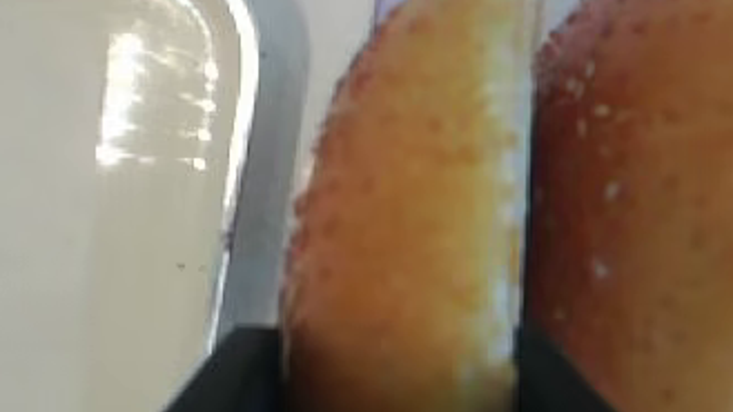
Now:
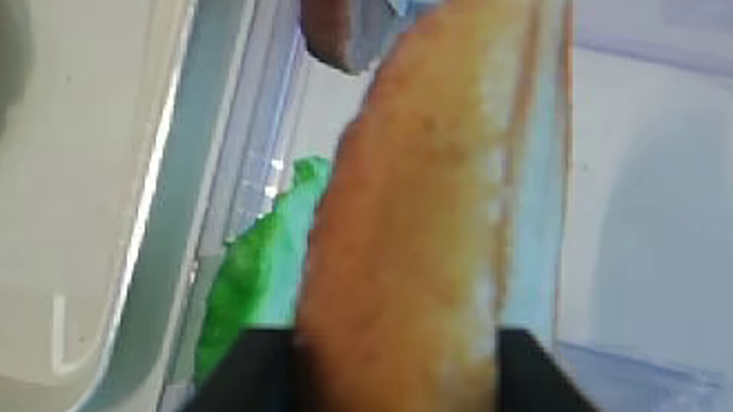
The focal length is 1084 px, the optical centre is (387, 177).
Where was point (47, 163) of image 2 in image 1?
out of view
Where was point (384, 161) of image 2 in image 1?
moved
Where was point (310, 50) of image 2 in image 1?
out of view
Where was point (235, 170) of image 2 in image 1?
out of view
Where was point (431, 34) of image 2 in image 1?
moved
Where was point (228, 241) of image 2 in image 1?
out of view
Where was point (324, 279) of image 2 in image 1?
moved
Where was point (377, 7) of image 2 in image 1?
out of view
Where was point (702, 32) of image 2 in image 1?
out of view
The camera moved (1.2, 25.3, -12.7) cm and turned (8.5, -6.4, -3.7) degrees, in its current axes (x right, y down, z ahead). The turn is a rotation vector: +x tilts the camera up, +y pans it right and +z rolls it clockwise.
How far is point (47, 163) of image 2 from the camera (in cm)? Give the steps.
In image 1: out of view, so can't triangulate
Depth ≈ 36.4 cm
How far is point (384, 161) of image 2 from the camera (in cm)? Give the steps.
In image 1: it moved, so can't triangulate
Depth ≈ 11.7 cm
